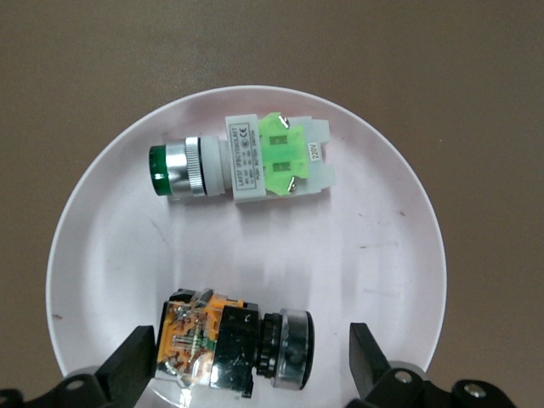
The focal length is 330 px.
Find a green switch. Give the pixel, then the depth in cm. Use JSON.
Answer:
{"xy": [241, 159], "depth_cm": 14.4}

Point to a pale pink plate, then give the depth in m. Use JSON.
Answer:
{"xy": [383, 255], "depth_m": 0.178}

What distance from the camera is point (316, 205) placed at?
17.5 cm

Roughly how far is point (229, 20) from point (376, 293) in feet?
0.55

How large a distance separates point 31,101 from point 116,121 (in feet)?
0.14

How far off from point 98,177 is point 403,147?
6.20 inches

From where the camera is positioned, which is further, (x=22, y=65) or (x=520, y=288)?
(x=520, y=288)

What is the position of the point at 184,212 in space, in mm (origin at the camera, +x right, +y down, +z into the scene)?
(-46, 3, 166)

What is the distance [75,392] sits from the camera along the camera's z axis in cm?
10.0

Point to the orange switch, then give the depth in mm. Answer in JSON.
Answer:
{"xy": [233, 340], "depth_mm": 140}

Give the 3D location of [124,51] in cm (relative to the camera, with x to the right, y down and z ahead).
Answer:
(-7.7, -8.0, 16.8)

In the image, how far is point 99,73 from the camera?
166 mm

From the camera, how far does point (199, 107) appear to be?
6.18 inches

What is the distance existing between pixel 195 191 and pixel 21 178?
0.293 ft

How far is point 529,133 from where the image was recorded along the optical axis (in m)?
0.19

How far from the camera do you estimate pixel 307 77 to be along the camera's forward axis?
0.586ft

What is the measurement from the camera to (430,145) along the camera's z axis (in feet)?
0.61

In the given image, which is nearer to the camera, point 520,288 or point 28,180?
point 28,180

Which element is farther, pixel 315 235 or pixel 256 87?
pixel 315 235

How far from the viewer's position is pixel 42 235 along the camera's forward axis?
159 millimetres
